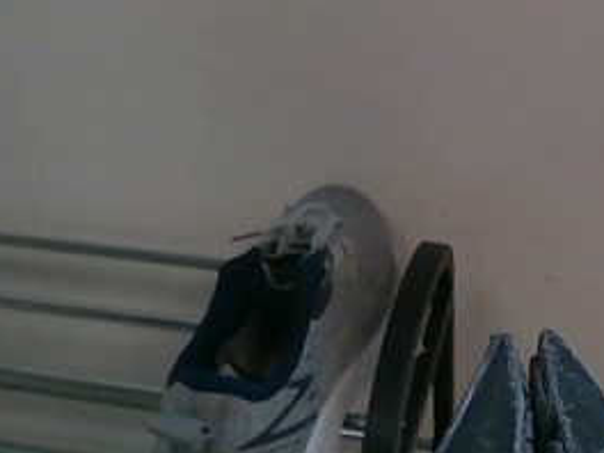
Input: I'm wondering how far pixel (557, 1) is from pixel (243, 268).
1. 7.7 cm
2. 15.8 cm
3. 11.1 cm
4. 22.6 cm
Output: 4
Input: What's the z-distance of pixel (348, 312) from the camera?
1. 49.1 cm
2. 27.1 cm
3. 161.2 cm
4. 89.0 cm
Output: 1
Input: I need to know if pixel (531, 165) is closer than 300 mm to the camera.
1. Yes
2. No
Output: 2
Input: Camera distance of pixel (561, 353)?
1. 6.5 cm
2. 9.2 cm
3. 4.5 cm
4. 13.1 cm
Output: 2
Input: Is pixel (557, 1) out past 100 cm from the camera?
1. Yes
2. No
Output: 2
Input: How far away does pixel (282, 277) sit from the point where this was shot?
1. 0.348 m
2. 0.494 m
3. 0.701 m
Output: 2
